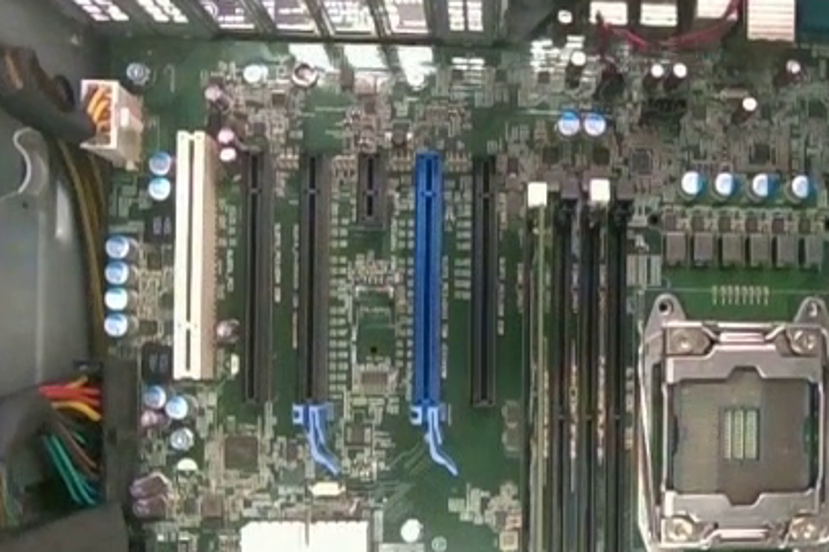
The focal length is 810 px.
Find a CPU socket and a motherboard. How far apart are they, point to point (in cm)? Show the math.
CPU socket: pixel (746, 469), depth ~ 30.0 cm
Motherboard: pixel (555, 330), depth ~ 29.7 cm
Offset across the image ~ 8.8 cm
Depth offset = 30.0 - 29.7 = 0.3 cm
Straight-line distance = sqrt(offset across the image**2 + depth offset**2) = sqrt(8.8**2 + 0.3**2) = 8.8 cm
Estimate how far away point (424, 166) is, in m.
0.288
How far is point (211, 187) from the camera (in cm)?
28.6
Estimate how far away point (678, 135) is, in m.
0.302
